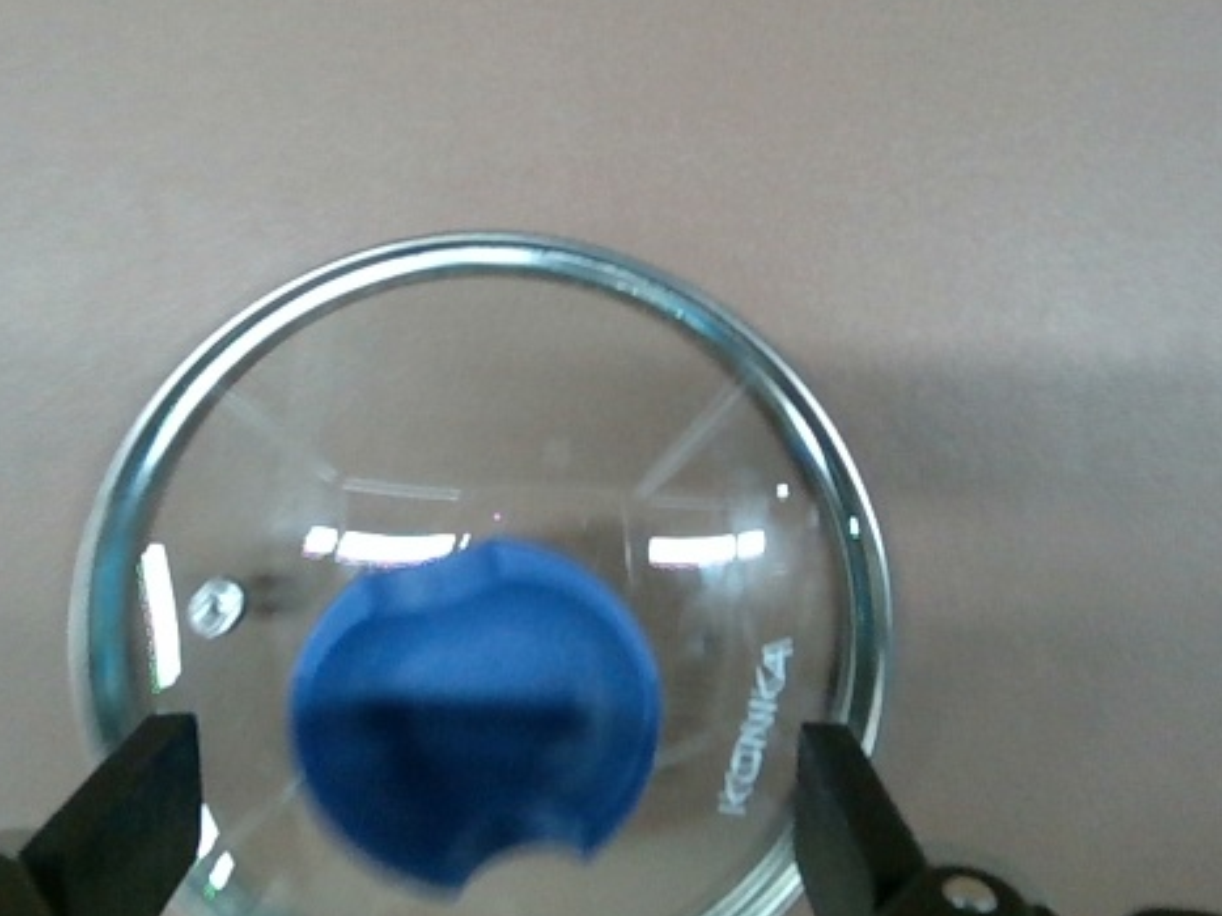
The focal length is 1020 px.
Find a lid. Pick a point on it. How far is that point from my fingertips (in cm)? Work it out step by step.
Where the fingertips would meet: at (499, 779), depth ~ 16.4 cm
Lid: at (493, 553), depth ~ 18.3 cm
Forward = object depth - fingertip depth = 18.3 - 16.4 = 1.9 cm
Right of the fingertips ~ -0.2 cm
Down from the fingertips ~ -3.4 cm
Distance = sqrt(forward**2 + right**2 + down**2) = sqrt(1.9**2 + (-0.2)**2 + (-3.4)**2) = 3.9 cm
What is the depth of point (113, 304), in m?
0.221
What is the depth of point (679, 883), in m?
0.226
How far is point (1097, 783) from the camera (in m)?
0.228
